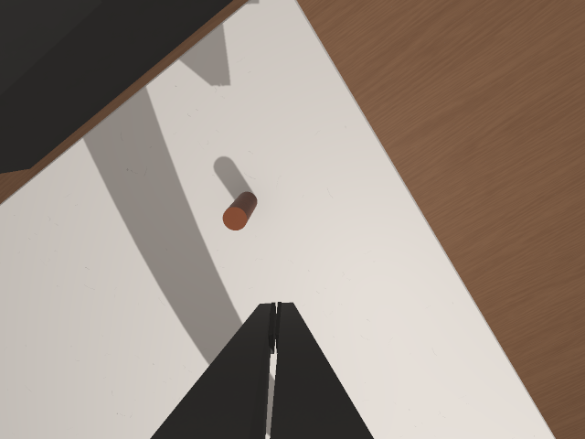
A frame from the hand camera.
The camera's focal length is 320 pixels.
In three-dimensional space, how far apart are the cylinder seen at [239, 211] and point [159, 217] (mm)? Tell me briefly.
About 126mm, straight-line.
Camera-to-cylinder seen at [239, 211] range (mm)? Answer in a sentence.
I'd estimate 283mm.
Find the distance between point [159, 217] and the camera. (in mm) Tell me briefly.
358mm from the camera.
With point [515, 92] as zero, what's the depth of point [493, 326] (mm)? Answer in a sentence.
Point [493, 326] sits 274mm further back.
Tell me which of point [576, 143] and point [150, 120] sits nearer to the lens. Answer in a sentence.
Point [150, 120] is nearer the lens.
